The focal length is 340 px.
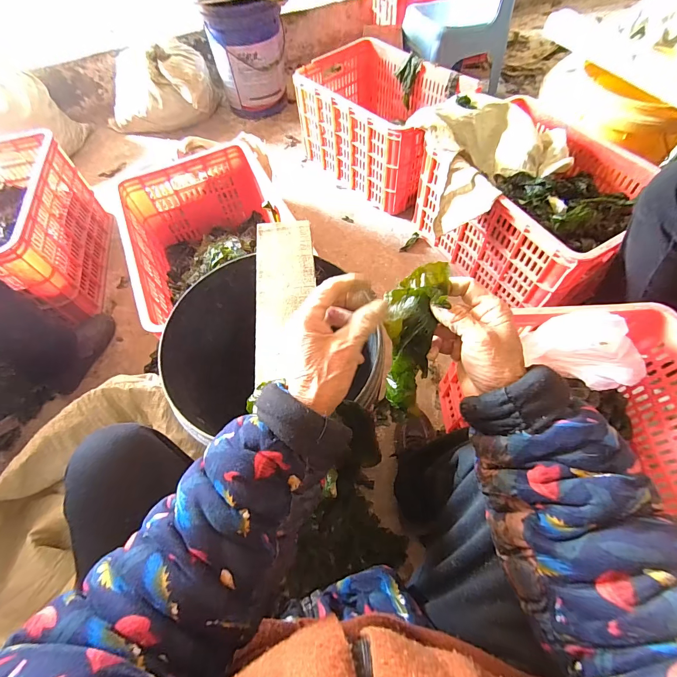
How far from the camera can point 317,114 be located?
1.12 metres

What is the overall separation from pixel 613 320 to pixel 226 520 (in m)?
0.64

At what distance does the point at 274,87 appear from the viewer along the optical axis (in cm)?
144.1

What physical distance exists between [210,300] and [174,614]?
1.434ft

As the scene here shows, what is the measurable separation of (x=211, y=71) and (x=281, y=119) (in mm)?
389

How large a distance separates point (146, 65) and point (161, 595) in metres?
1.73

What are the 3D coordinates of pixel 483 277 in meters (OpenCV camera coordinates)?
(0.394, -0.165, 0.922)

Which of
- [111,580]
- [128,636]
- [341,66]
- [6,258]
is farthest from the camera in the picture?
[341,66]

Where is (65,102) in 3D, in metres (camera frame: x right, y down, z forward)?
(-1.116, -0.962, 1.388)

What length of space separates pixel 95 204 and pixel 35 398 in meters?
0.66

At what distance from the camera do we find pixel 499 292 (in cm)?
89.4

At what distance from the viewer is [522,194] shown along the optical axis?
0.81 meters

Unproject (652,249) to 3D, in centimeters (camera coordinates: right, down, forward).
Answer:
(52.1, -14.8, 56.4)

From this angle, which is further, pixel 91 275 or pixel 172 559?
pixel 91 275

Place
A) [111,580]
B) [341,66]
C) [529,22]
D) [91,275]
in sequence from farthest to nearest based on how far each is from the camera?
[529,22] → [341,66] → [91,275] → [111,580]

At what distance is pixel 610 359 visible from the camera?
571 millimetres

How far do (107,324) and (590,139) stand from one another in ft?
4.41

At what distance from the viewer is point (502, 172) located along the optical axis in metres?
0.83

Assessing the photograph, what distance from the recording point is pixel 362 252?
107.0 centimetres

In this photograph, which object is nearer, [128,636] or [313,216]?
[128,636]

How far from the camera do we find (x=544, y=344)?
61.3 centimetres

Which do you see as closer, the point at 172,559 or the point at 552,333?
the point at 172,559

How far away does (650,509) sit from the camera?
244 millimetres
